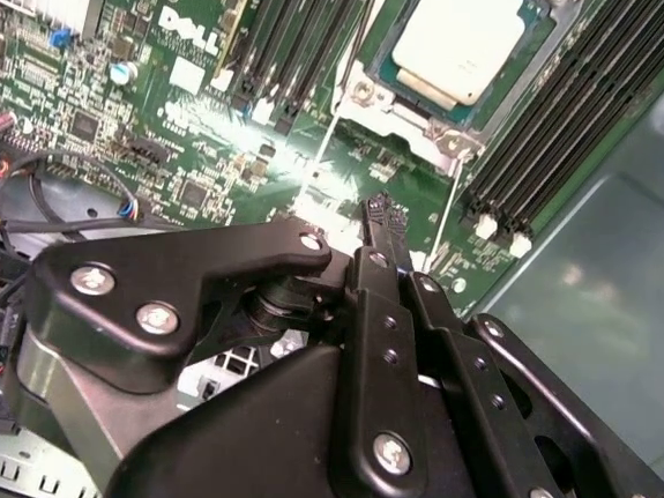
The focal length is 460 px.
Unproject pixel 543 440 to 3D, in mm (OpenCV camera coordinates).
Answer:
(49, 45, 105)

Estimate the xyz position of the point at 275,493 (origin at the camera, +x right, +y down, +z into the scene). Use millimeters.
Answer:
(-7, 31, 58)

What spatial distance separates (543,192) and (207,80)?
0.164m

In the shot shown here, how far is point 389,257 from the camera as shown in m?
0.134

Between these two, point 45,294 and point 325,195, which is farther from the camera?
point 325,195

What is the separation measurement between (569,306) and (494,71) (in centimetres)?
10.5

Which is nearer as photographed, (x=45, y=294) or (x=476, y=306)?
(x=45, y=294)

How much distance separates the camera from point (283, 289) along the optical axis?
11.1cm

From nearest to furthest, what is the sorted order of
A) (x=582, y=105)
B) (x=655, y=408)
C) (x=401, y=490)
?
(x=401, y=490), (x=655, y=408), (x=582, y=105)

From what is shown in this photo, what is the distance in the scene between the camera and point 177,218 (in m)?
0.239

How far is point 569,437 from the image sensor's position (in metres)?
0.099

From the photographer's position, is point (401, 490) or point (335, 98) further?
point (335, 98)

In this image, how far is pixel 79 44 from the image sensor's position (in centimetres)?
19.9

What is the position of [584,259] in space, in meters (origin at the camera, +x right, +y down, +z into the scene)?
(0.111, 0.005, 0.198)

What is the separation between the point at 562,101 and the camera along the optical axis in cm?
19.7

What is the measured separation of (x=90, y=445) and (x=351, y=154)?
6.85 inches

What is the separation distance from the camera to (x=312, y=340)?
11.8 centimetres

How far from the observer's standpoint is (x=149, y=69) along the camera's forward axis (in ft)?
0.665

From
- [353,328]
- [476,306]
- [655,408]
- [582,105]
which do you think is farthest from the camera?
[476,306]

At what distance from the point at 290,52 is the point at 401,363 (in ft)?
0.503

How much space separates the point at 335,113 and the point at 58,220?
148mm

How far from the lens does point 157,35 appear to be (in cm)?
19.5

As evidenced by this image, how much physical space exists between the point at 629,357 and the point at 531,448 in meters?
0.105
